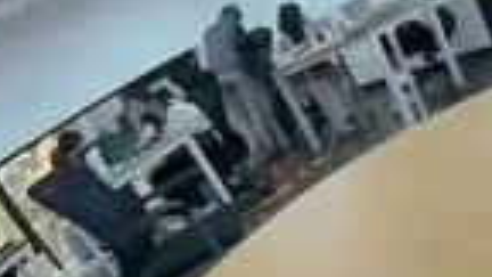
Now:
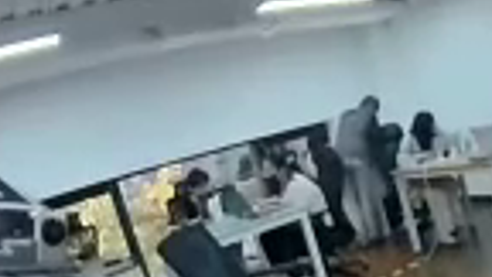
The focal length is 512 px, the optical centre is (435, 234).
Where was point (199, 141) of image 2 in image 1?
[66, 105]
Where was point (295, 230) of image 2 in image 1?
[183, 155]
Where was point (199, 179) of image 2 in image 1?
[74, 140]
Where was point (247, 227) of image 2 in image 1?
[133, 166]
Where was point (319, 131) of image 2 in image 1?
[187, 59]
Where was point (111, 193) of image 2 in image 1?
out of view
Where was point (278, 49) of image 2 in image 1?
out of view
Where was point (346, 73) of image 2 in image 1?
out of view
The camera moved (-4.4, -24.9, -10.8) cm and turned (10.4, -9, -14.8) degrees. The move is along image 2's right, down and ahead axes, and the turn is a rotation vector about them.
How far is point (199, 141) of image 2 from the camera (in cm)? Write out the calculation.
Match in image 1: (66, 105)
Lens distortion: too large to triangulate
Depth ≈ 523.7 cm
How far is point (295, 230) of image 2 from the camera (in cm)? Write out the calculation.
Match in image 1: (183, 155)
Lens distortion: too large to triangulate
Depth ≈ 397.1 cm
